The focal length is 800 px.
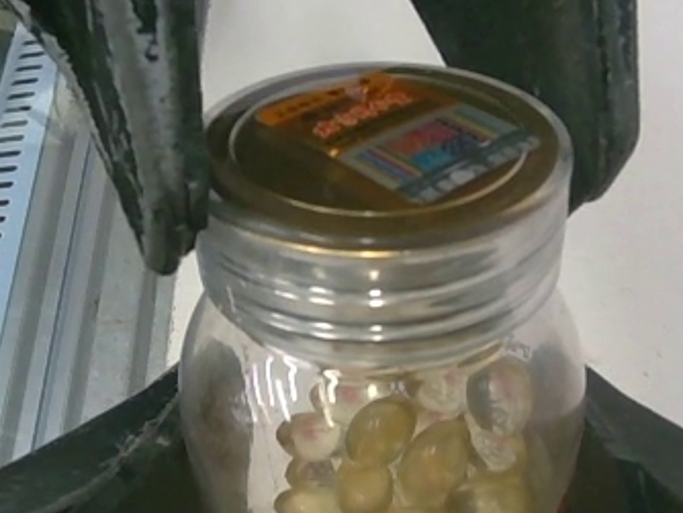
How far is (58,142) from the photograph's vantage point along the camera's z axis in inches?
18.64

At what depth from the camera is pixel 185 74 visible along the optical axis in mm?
69

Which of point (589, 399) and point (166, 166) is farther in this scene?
point (589, 399)

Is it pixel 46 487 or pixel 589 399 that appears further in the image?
pixel 589 399

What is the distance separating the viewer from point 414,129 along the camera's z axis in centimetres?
8.1

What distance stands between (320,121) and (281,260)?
17mm

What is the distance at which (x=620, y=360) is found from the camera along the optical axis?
36.4 centimetres

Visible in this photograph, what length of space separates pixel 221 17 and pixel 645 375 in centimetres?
33.0

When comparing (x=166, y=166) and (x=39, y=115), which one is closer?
(x=166, y=166)

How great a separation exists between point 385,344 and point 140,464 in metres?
0.031

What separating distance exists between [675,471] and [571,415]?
1.7 cm

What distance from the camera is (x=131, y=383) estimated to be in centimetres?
39.5

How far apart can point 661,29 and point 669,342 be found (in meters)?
0.199

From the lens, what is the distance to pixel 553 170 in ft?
0.252

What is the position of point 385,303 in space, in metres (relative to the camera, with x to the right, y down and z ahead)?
(0.004, 0.004, 0.075)

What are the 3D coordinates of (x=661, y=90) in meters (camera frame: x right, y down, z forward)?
(0.180, -0.093, 0.434)

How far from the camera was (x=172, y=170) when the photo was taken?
0.072 metres

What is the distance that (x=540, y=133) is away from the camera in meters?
0.081

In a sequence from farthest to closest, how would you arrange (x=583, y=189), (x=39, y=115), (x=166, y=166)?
(x=39, y=115) > (x=583, y=189) > (x=166, y=166)

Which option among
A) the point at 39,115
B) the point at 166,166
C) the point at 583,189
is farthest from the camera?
the point at 39,115

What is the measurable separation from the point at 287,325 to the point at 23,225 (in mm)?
406

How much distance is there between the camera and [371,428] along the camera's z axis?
82 mm

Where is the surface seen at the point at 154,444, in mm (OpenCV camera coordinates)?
(-22, 22, 94)
